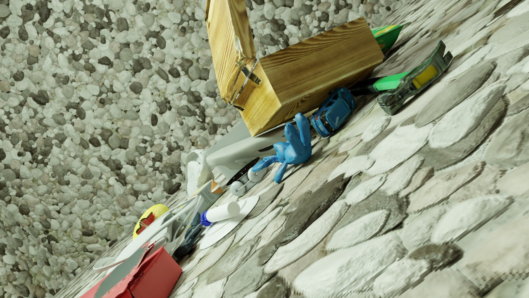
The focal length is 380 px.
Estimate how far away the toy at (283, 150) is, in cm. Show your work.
Opposite edges: (301, 113), (254, 172)
True span across the view ~ 12.8 cm
Apparent span = sqrt((301 - 254)**2 + (172 - 113)**2) = 75 px
Distance from the camera = focal length * true span / apparent span = 380 * 12.8 / 75 = 64.9 cm
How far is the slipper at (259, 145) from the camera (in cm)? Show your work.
Opposite edges: (210, 166), (300, 126)
True span across the view ~ 23.6 cm
Apparent span = sqrt((300 - 210)**2 + (166 - 126)**2) = 98 px
Distance from the camera = focal length * true span / apparent span = 380 * 23.6 / 98 = 91.5 cm
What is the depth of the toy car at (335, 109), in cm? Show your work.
Opposite edges: (350, 92), (316, 132)
True span across the view ~ 9.5 cm
Apparent span = sqrt((350 - 316)**2 + (132 - 92)**2) = 52 px
Distance from the camera = focal length * true span / apparent span = 380 * 9.5 / 52 = 69.4 cm
